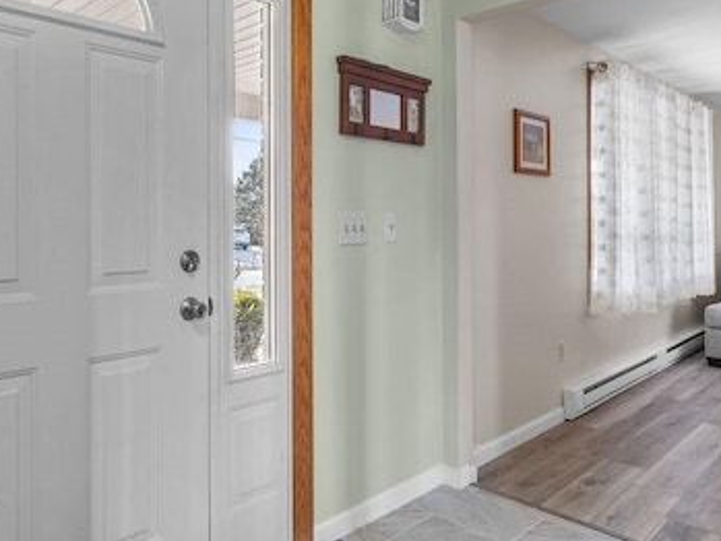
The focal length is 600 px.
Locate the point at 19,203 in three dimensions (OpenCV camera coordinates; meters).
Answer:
(-0.84, -0.16, 1.35)

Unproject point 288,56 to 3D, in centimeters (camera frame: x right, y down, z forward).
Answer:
(-25, -74, 201)

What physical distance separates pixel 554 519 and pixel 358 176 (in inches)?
62.1

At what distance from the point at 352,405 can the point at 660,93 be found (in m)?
3.97

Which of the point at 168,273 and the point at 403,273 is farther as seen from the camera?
the point at 403,273

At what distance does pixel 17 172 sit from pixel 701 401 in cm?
453

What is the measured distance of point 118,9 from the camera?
152cm

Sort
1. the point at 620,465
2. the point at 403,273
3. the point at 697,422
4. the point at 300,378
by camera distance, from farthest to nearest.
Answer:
the point at 697,422
the point at 620,465
the point at 403,273
the point at 300,378

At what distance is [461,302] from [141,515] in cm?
164

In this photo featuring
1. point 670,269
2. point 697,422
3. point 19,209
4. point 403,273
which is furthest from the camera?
point 670,269

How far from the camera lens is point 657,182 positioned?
4945mm

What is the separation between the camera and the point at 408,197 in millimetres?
2622

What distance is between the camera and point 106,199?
1530 mm

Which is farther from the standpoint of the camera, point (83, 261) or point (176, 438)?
point (176, 438)

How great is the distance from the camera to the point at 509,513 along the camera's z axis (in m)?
2.70

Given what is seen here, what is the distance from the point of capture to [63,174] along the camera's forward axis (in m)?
1.43

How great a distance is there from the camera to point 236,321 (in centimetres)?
195

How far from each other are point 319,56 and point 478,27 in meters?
1.15

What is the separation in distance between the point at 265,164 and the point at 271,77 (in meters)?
0.30

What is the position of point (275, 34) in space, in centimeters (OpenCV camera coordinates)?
(-29, -81, 198)

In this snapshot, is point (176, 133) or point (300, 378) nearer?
point (176, 133)

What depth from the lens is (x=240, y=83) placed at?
6.22 feet

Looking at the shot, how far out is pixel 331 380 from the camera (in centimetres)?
231
